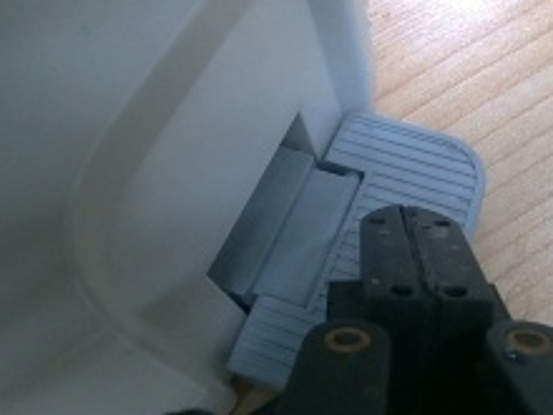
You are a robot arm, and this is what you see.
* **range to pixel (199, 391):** 10.2 centimetres.
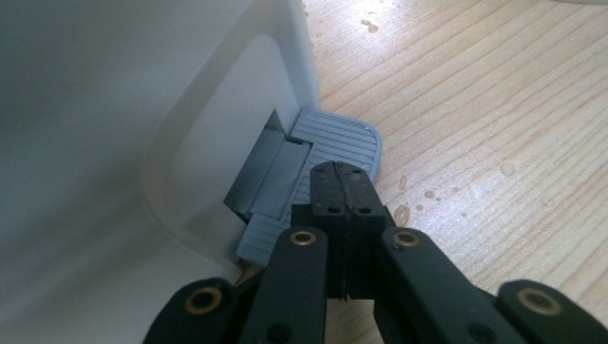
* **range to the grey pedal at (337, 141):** 12.8 centimetres.
